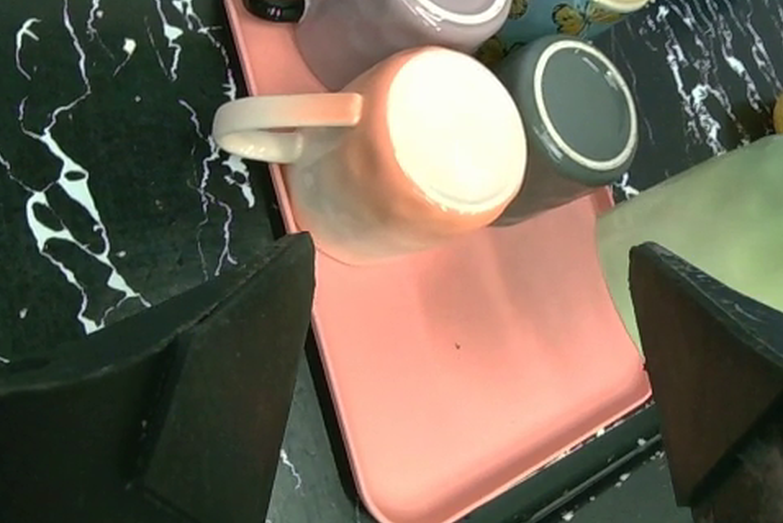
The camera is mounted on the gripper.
In the photo, the peach mug @ (403, 161) is found to the left of the gripper.
Along the tool axis, the pink tray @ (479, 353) sits beyond the tool tip by 6.8 centimetres.
From the viewpoint of this photo, the peach mug @ (403, 161) is 24.7 centimetres away.
